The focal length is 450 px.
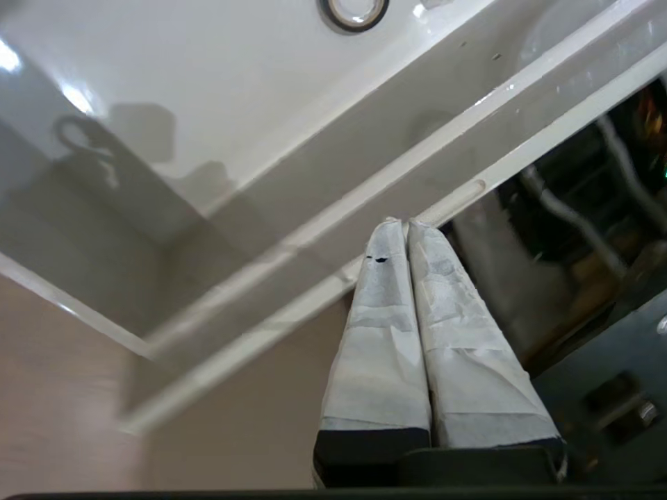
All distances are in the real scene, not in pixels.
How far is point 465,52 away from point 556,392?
1.162ft

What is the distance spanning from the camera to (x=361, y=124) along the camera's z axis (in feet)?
1.59

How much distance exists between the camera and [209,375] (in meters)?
0.35

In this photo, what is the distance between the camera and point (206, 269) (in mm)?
470

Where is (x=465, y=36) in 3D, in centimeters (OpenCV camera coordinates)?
(13.7, -22.1, 45.9)

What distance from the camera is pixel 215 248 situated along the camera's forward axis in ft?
1.62

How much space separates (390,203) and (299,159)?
18.4 centimetres

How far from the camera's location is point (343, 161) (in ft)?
1.60

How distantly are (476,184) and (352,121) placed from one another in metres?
0.21

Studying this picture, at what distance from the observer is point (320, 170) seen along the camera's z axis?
49.4cm

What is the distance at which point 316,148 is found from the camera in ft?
1.62

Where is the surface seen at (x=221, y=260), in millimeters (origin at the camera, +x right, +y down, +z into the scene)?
(-115, 11, 473)

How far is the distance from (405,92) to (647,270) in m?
0.31

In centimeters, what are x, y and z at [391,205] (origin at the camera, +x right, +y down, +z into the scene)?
(4.5, -3.4, 34.4)

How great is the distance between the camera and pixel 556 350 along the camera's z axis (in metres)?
0.43

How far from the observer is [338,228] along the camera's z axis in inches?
14.38
